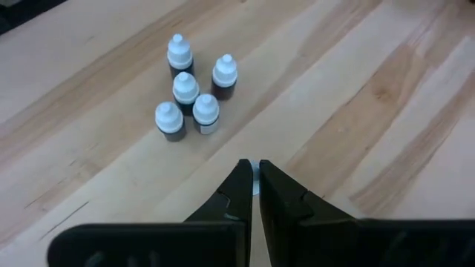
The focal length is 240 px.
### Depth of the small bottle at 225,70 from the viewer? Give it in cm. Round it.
Roughly 16 cm from the viewpoint.

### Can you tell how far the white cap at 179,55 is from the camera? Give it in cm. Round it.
Somewhere near 16 cm.

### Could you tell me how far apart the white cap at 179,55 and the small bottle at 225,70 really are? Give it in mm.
Straight line: 33 mm.

